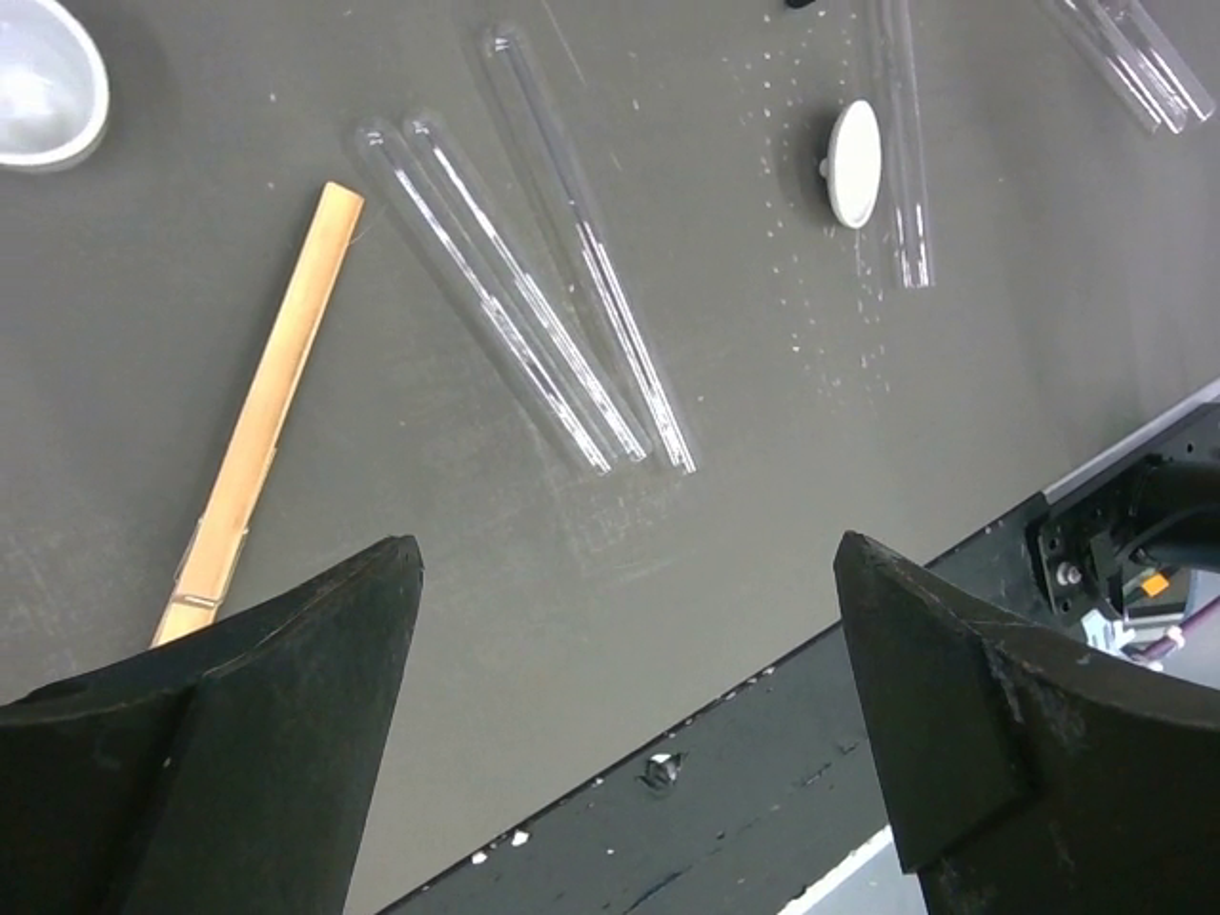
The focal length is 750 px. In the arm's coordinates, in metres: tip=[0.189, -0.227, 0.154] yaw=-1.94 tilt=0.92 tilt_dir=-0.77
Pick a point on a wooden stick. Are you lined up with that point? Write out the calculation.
Wooden stick: at (210, 561)
Going straight down, the gripper lands at: (454, 495)
Offset right in the image ≈ -0.080 m
Offset up in the image ≈ -0.016 m
Image right, in the arm's axes = (cos(yaw), sin(yaw)) = (cos(-1.94), sin(-1.94)) = (-0.361, -0.933)
Image up, in the arm's axes = (-sin(yaw), cos(yaw)) = (0.933, -0.361)
Move = offset right · image right + offset up · image up = -0.080 · (-0.361, -0.933) + (-0.016) · (0.933, -0.361) = (0.014, 0.080) m
Goal = tip + move = (0.189, -0.227) + (0.014, 0.080) = (0.203, -0.147) m
Length of the move = √(0.014² + 0.080²) = 0.081 m
Lined up (within 0.02 m)? 0.081 ≥ 0.02, so no
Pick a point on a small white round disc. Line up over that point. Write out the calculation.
Small white round disc: at (853, 161)
Going straight down, the gripper lands at: (454, 495)
Offset right in the image ≈ 0.172 m
Offset up in the image ≈ 0.140 m
Image right, in the arm's axes = (cos(yaw), sin(yaw)) = (cos(-1.94), sin(-1.94)) = (-0.361, -0.933)
Image up, in the arm's axes = (-sin(yaw), cos(yaw)) = (0.933, -0.361)
Move = offset right · image right + offset up · image up = 0.172 · (-0.361, -0.933) + 0.140 · (0.933, -0.361) = (0.069, -0.211) m
Goal = tip + move = (0.189, -0.227) + (0.069, -0.211) = (0.258, -0.438) m
Length of the move = √(0.069² + (-0.211)²) = 0.222 m
Lined up before the move (within 0.02 m)? 0.222 ≥ 0.02, so no
